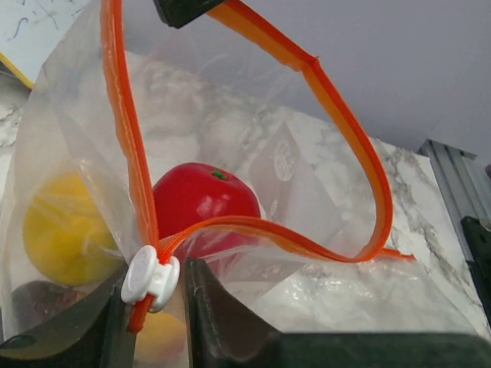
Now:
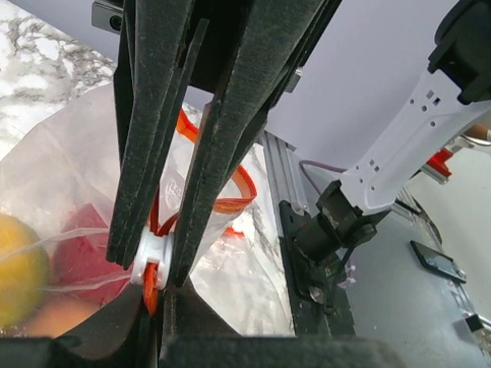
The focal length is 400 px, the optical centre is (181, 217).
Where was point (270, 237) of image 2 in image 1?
[454, 261]
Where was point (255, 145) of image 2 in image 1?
[418, 157]
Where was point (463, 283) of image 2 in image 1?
out of view
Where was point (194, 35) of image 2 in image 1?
moved
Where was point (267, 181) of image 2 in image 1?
[441, 197]
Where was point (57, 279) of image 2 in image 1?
hidden
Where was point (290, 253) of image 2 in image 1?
[487, 281]
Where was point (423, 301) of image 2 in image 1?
out of view
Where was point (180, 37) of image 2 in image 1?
moved
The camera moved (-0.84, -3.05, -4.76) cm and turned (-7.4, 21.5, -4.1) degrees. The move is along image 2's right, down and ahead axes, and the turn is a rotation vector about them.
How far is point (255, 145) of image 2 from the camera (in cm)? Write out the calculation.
Match in image 1: (418, 157)
Lens distortion: small
With the camera's turn undone = (418, 157) rotated by (7.4, -21.5, 4.1) degrees = (253, 124)
Parallax in y = 124 - 145 = -21 px
Pixels from centre = 124 - 217 = -93 px
Depth = (focal length * move down - pixels from centre * move ahead) / parallax = (400 * (-3.05) - (-93) * (-4.76)) / (-21) = (-1220 - 442.68) / (-21) = -1662.68 / (-21) = 79.2 cm
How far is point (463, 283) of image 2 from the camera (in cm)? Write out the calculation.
Match in image 1: out of view, so can't triangulate
Estimated depth ~ 95.5 cm
